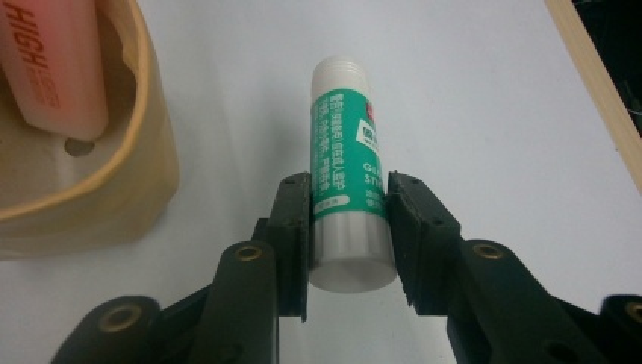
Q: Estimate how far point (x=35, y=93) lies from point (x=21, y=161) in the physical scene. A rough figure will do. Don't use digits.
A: four centimetres
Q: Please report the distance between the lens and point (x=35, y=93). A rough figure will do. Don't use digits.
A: ten centimetres
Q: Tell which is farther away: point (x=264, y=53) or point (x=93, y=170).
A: point (x=264, y=53)
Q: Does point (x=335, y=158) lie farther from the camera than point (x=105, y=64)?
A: no
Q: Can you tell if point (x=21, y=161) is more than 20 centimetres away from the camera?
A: no
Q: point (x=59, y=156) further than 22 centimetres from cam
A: no
